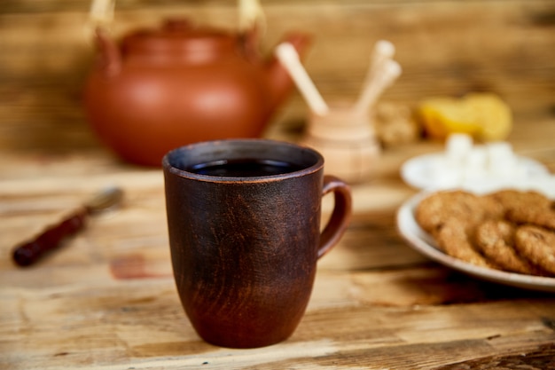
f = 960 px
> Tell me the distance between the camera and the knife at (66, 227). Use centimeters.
The knife at (66, 227) sits about 66.5 cm away.
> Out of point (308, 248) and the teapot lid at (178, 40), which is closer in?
That would be point (308, 248).
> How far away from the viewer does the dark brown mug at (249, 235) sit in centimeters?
Roughly 51.9 cm from the viewpoint.
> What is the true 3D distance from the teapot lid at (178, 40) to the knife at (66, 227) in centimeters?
Looks like 20.3 cm.
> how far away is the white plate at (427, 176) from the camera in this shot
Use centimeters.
Looks like 77.3 cm.
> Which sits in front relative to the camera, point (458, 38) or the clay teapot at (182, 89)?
The nearer one is the clay teapot at (182, 89).
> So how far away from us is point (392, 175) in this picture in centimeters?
The depth is 81.1 cm.
